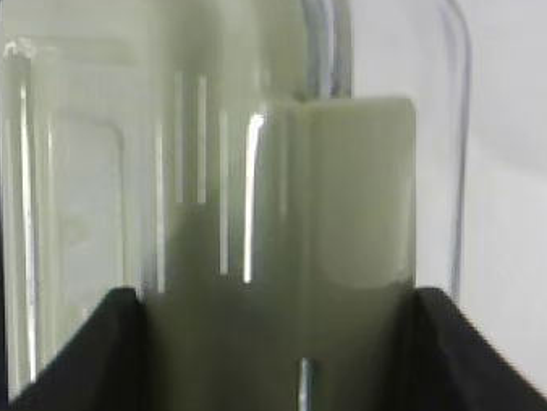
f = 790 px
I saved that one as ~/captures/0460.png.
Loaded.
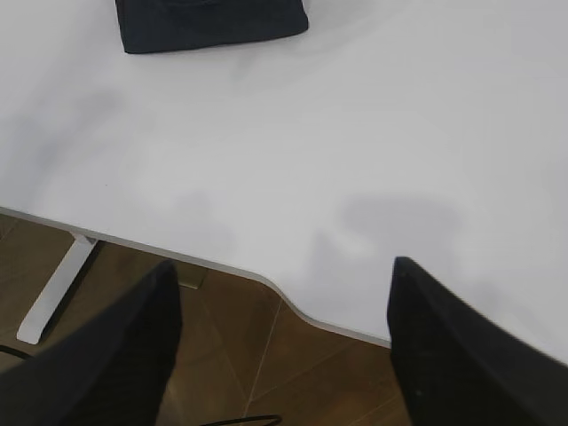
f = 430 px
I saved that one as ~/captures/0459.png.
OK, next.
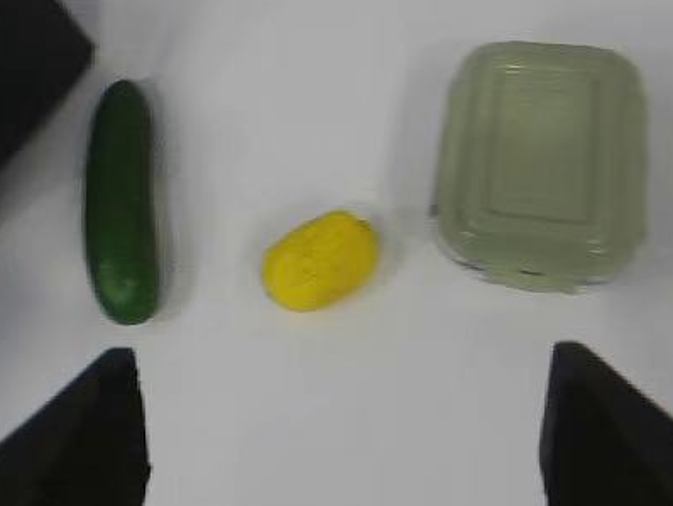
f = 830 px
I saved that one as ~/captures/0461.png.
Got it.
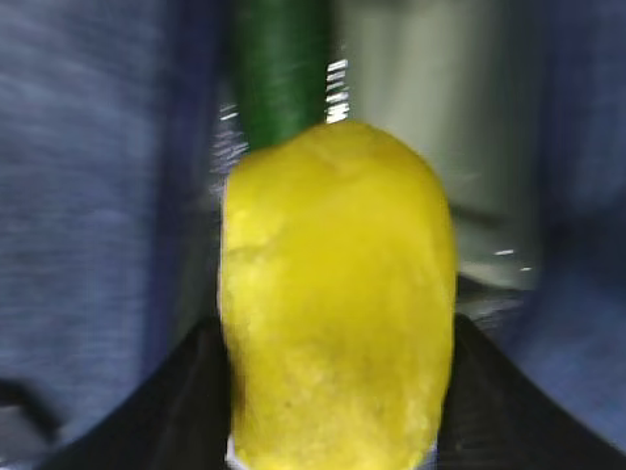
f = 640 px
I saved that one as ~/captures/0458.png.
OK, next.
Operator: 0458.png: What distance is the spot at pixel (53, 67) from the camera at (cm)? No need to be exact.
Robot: approx. 12 centimetres
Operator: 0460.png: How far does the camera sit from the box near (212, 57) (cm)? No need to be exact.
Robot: approx. 10 centimetres
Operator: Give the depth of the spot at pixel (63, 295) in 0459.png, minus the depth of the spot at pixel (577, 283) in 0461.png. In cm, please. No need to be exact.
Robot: 70 centimetres
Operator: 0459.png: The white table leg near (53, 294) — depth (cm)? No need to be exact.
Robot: approx. 111 centimetres
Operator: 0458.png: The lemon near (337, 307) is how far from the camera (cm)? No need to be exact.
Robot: approx. 10 centimetres
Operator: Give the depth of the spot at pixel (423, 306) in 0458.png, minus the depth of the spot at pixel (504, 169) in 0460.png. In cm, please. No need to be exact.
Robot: -16 centimetres
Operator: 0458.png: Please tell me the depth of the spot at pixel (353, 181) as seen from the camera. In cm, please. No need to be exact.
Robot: approx. 10 centimetres
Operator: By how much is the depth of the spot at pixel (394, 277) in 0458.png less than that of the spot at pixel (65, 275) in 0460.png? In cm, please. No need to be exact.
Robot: 4 centimetres
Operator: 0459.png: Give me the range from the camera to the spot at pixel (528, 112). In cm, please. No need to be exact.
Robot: approx. 46 centimetres
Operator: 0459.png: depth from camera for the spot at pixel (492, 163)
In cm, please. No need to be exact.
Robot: approx. 43 centimetres
